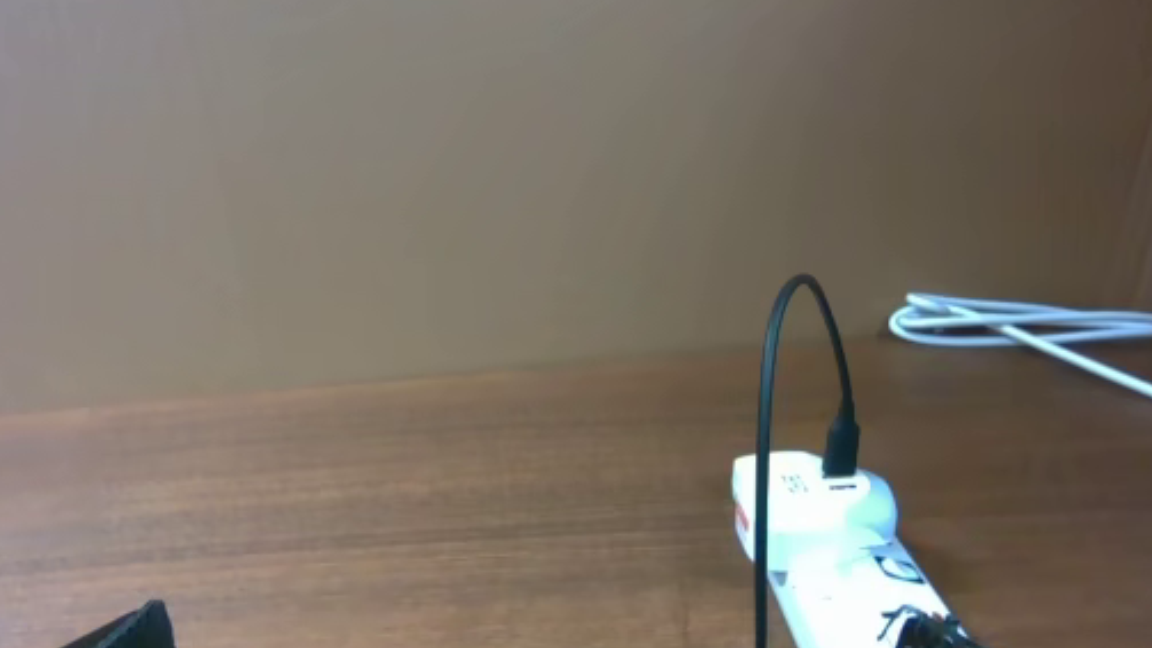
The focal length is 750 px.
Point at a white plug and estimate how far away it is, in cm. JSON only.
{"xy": [848, 578], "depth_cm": 33.2}
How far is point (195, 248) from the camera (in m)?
0.585
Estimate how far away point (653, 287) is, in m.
0.614
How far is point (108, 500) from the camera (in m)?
0.497
